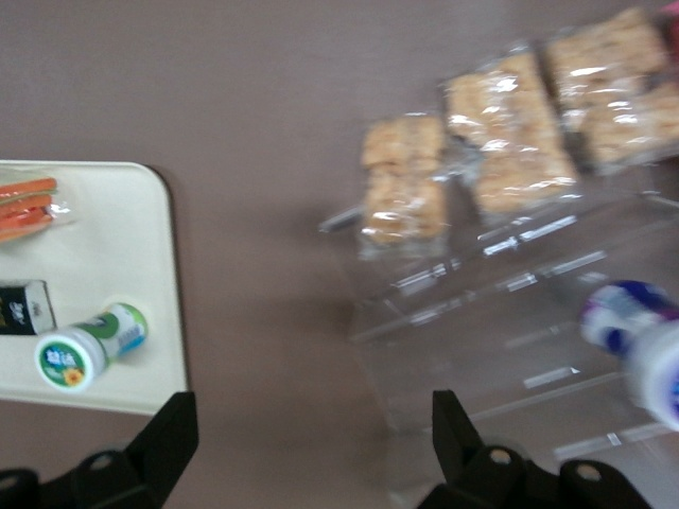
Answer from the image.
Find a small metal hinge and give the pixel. Not visible.
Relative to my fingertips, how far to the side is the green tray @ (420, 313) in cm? Green tray not found.
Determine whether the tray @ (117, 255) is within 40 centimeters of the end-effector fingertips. Yes.
